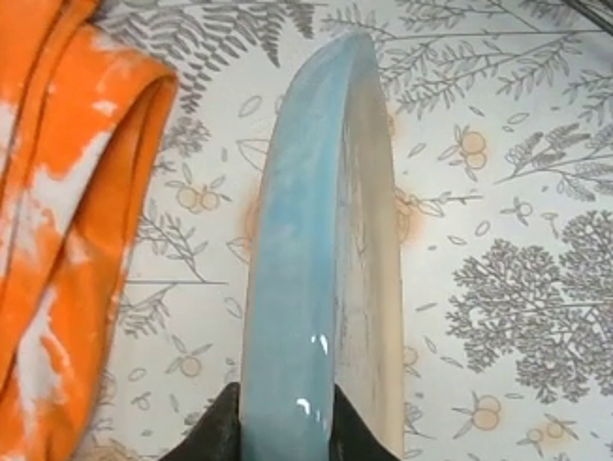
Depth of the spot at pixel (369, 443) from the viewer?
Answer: 10.7 centimetres
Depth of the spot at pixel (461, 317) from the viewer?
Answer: 32.4 centimetres
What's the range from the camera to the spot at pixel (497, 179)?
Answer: 32.7 centimetres
